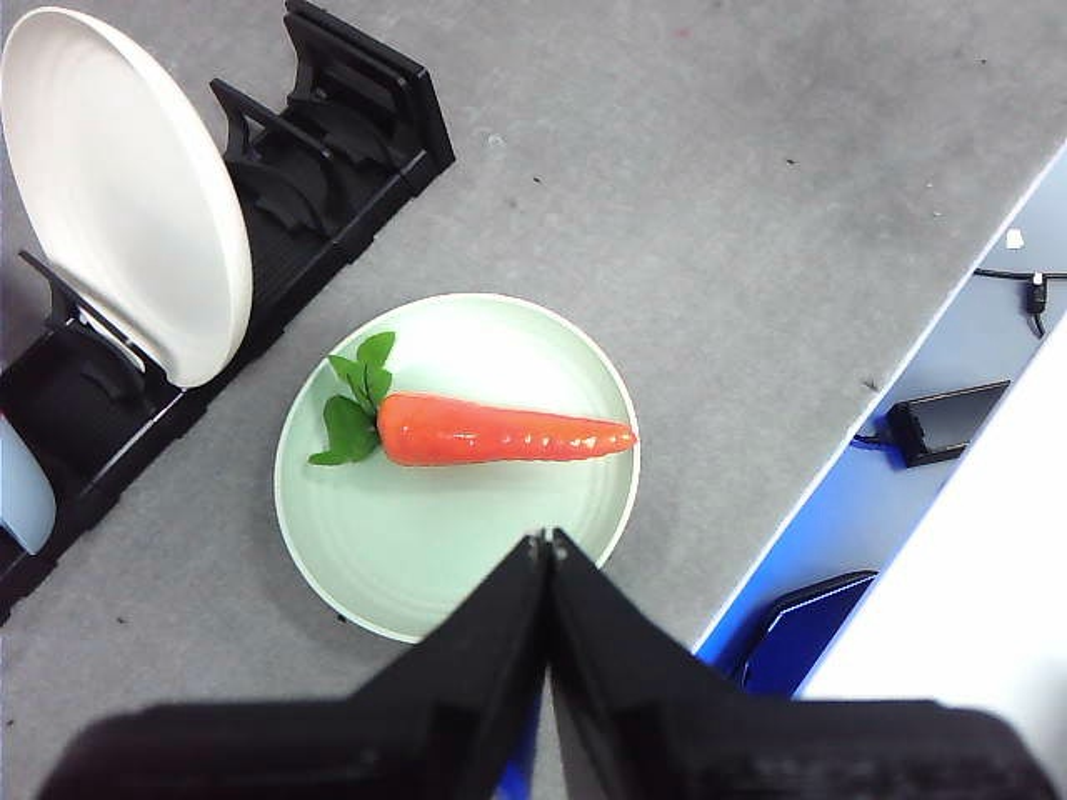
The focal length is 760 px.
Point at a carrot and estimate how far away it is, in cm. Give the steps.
Pixel: (424, 429)
Edges: (377, 429), (631, 429)
Size in pixels = 631 − 377 = 254 px
Real size ≈ 13.5 cm
Distance from the camera = focal length × real size ÷ size in pixels = 760 × 13.5 ÷ 254 = 40.4 cm
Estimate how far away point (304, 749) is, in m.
0.053
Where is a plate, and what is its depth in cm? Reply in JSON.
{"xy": [394, 542], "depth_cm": 42.1}
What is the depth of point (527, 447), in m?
0.394
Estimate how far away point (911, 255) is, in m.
0.460
